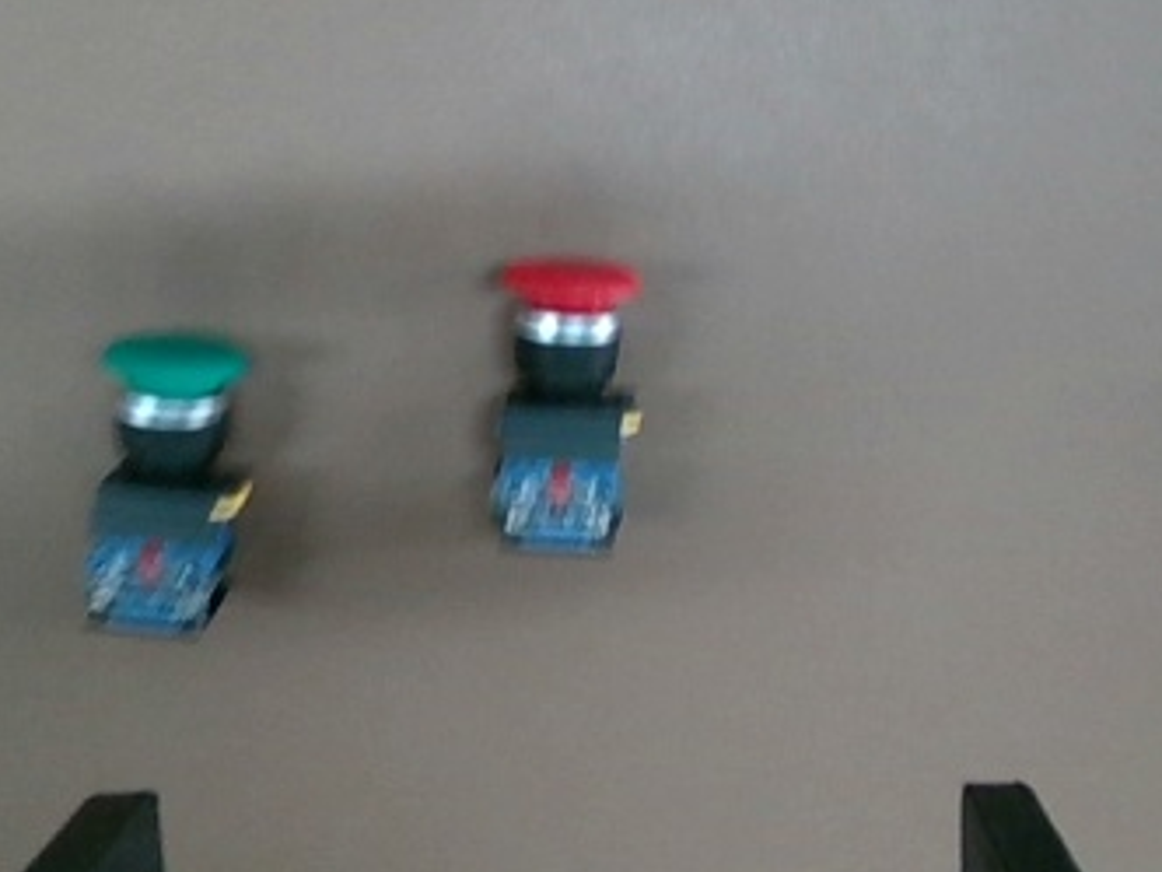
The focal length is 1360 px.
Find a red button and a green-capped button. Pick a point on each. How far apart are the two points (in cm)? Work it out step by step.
Red button: pixel (554, 285), depth ≈ 36.9 cm
Green-capped button: pixel (166, 362), depth ≈ 36.4 cm
Gap across the image ≈ 10.6 cm
Depth gap = 36.9 − 36.4 = 0.5 cm
Straight-line distance = √(gap across the image² + depth gap²) = √(10.6² + 0.5²) = 10.6 cm
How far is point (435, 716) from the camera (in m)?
0.41
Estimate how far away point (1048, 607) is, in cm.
41.8
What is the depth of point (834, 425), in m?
0.41
